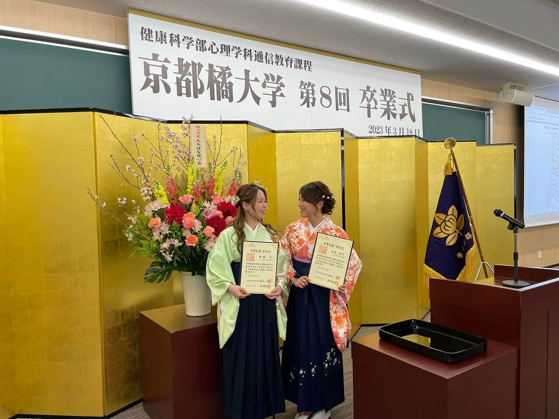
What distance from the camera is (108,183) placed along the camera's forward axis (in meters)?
2.59

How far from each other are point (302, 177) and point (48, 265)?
2.05m

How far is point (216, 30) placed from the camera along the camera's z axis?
147 inches

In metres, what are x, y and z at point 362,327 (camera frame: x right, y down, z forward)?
(0.85, 1.21, 4.10)

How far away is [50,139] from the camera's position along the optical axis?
8.25 feet

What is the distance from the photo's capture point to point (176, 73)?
11.5 feet

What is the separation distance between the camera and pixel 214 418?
7.61 ft

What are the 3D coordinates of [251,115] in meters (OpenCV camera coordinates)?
(-0.27, -0.93, 3.95)

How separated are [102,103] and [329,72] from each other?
7.95ft

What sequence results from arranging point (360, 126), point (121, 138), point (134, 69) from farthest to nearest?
1. point (360, 126)
2. point (134, 69)
3. point (121, 138)

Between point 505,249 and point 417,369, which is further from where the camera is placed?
point 505,249

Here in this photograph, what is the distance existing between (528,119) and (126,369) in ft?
23.5

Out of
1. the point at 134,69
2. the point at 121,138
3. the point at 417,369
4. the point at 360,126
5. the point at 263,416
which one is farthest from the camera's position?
the point at 360,126

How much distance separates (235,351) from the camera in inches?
86.7

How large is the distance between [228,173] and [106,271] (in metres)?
1.10

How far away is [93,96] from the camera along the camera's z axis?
11.0ft

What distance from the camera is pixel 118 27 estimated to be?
11.3 feet

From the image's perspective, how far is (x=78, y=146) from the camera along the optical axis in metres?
2.50

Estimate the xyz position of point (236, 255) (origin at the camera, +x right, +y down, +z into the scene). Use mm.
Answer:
(-240, 254, 2219)

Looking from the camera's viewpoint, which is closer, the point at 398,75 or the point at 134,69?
the point at 134,69

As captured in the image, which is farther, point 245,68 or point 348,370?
point 245,68

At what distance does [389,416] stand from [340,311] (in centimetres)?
76

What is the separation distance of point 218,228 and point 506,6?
3790 millimetres
